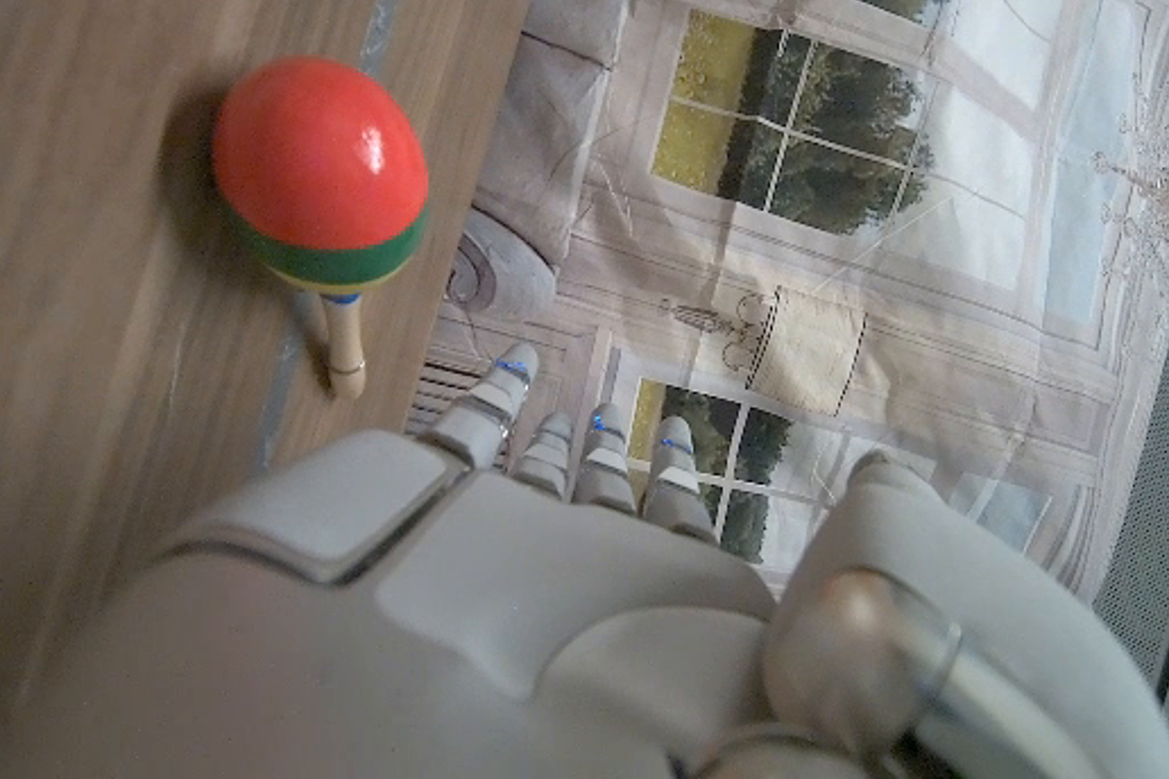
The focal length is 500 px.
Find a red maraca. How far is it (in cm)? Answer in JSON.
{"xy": [318, 148], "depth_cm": 12.9}
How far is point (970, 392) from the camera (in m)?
0.552
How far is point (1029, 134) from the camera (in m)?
0.546
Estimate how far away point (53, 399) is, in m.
0.119
